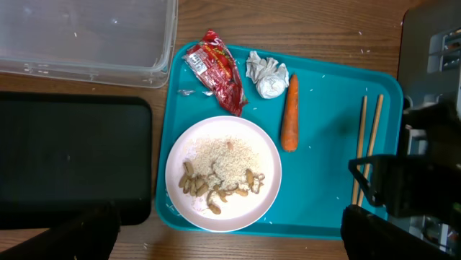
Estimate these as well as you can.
[request] If you tore the picture into two strips with a vertical tear separating the red wrapper from the carrot, which strip would the red wrapper be on, the right or left strip?
(1) right
(2) left
[reply] 2
[request] Turning the image 90 degrees counterclockwise, in which half would the teal tray seen at (305, 213) land, bottom or top?
(1) bottom
(2) top
[reply] 2
[request] If a laser pointer held at the carrot put its dot on the red wrapper, in which direction across the image was it shining, left or right?
(1) right
(2) left
[reply] 2
[request] Scanning the photo bottom row first and moving up, which gets encountered earlier, the red wrapper or the carrot?
(1) the red wrapper
(2) the carrot
[reply] 2
[request] Using the usual image convention with the origin at the top-left corner, which has a greater row index: the carrot or the red wrapper?
(1) the carrot
(2) the red wrapper
[reply] 1
